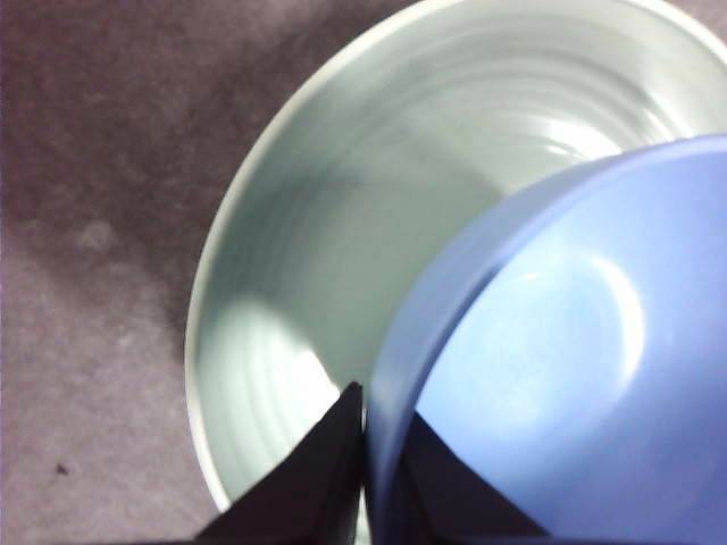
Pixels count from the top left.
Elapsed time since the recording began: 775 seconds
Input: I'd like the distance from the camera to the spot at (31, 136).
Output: ~128 millimetres
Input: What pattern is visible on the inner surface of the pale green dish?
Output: Faint concentric rings
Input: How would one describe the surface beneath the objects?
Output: A mottled, brownish-grey surface
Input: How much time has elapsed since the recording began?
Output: The elapsed time since the recording began is 775 seconds.
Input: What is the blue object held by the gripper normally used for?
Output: Holding food or liquid
